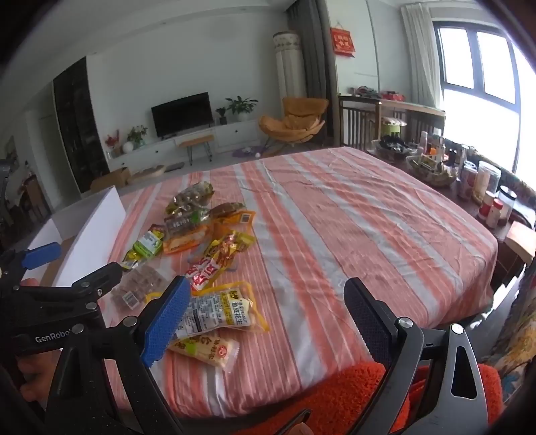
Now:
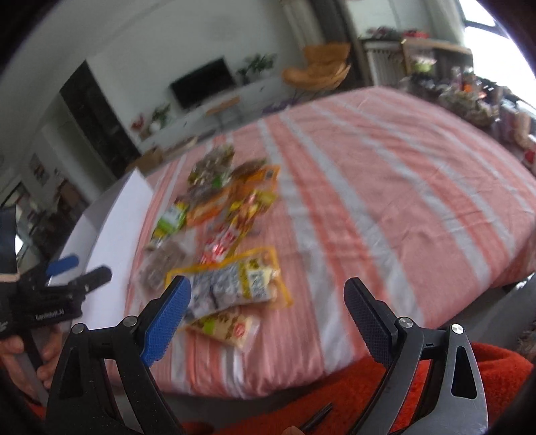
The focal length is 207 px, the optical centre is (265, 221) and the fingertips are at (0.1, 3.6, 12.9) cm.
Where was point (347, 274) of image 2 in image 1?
[316, 308]
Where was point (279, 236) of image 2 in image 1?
[255, 274]
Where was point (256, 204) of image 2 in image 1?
[235, 243]
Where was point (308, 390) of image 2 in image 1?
[287, 404]
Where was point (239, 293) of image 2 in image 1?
[222, 318]
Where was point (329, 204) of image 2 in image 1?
[299, 250]
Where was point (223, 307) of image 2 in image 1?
[206, 330]
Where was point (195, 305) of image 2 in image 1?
[178, 326]
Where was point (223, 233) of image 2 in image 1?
[205, 265]
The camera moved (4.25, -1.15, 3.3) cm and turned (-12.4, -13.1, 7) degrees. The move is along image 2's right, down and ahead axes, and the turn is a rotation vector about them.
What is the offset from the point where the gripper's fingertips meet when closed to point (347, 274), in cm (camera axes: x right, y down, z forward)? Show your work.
In image 1: (316, 308)
Lens distortion: small
With the camera's turn undone = (316, 308) rotated by (12.4, 13.1, -7) degrees = (373, 254)
Shift in x = 373 − 347 = 26 px
Pixels from centre = 373 − 265 = 108 px
Depth = (focal length × move right − pixels from centre × move ahead) ÷ shift = (207 × 4.25 − 108 × 3.3) ÷ 26 = (879.75 − 356.4) ÷ 26 = 523.35 ÷ 26 = 20.1 cm
Right of the camera ≈ 8.7 cm
Down from the camera ≈ 5.6 cm
From the fingertips = (right, down, depth) − fingertips = (8.7, 5.6, 20.1) − (0.1, 3.6, 12.9) = (8.6, 2.0, 7.2) cm
Would closing now pinch that exact spot? no
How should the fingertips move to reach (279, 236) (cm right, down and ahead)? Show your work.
In image 1: (255, 274)
Lens distortion: small
With the camera's turn undone = (255, 274) rotated by (12.4, 13.1, -7) degrees = (306, 226)
Shift in x = 306 − 279 = 27 px
Pixels from centre = 306 − 265 = 41 px
Depth = (focal length × move right − pixels from centre × move ahead) ÷ shift = (207 × 4.25 − 41 × 3.3) ÷ 27 = (879.75 − 135.3) ÷ 27 = 744.45 ÷ 27 = 27.6 cm
Right of the camera = (x − centre x) × depth ÷ focal length = (279 − 265) × 27.6 ÷ 207 = 1.9 cm
Down from the camera = (y − centre y) × depth ÷ focal length = (236 − 221) × 27.6 ÷ 207 = 2.0 cm
From the fingertips = (right, down, depth) − fingertips = (1.9, 2.0, 27.6) − (0.1, 3.6, 12.9) = (1.8, -1.6, 14.7) cm
Would closing now pinch that exact spot? no
